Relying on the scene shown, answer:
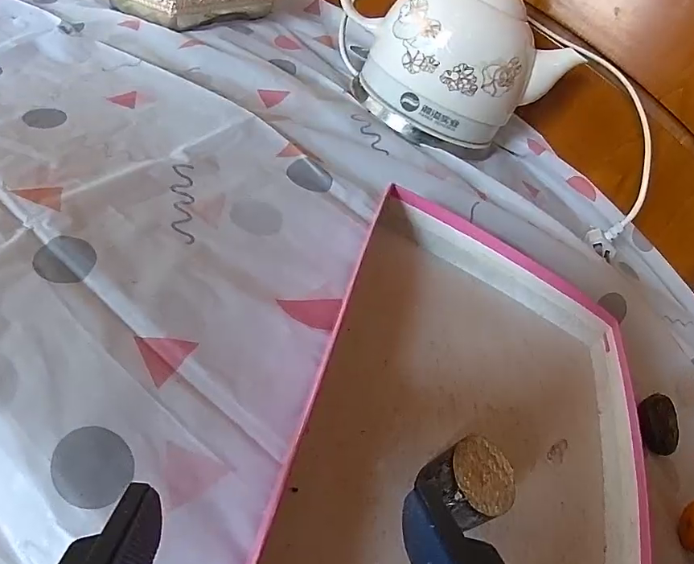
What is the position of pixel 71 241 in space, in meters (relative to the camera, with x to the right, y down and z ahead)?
(-0.126, -0.023, 0.205)

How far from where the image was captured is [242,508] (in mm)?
156

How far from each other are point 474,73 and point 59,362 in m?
0.374

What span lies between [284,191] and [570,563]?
0.852ft

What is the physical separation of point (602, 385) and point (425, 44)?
297 millimetres

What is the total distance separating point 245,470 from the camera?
166 millimetres

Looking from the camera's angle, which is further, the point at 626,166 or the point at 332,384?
the point at 626,166

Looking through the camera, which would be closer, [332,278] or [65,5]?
[332,278]

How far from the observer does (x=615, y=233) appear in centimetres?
40.9

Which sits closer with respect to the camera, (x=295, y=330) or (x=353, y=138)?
(x=295, y=330)

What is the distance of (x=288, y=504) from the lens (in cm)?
16.2

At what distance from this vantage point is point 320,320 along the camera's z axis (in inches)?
9.21

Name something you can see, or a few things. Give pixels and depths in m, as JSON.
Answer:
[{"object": "pink tray", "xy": [624, 411], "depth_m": 0.256}]

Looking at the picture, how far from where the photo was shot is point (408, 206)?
0.297 m

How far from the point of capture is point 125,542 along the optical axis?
7.8 centimetres

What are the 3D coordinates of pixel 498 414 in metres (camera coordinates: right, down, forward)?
(0.079, 0.065, 0.238)

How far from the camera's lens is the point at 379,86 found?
429mm

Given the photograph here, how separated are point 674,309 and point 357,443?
44.1cm
